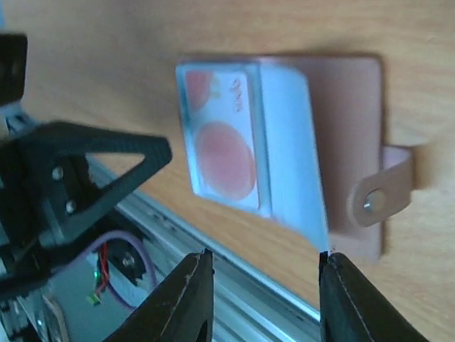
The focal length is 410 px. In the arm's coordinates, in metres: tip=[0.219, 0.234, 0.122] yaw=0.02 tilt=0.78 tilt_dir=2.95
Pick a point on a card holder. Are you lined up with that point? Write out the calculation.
Card holder: at (329, 183)
Spot straight below the gripper: (450, 152)
Error right in the picture ≈ -0.060 m
Error up in the picture ≈ -0.033 m
Picture right, in the arm's axes = (cos(yaw), sin(yaw)) = (cos(0.02), sin(0.02)) = (1.000, 0.020)
Picture up, in the arm's axes = (-sin(yaw), cos(yaw)) = (-0.020, 1.000)
Move = error right · picture right + error up · picture up = -0.060 · (1.000, 0.020) + (-0.033) · (-0.020, 1.000) = (-0.059, -0.034) m
Goal = tip + move = (0.219, 0.234) + (-0.059, -0.034) = (0.160, 0.200) m
Length of the move = √((-0.059)² + (-0.034)²) = 0.068 m
Lined up (within 0.02 m)? 0.068 ≥ 0.02, so no
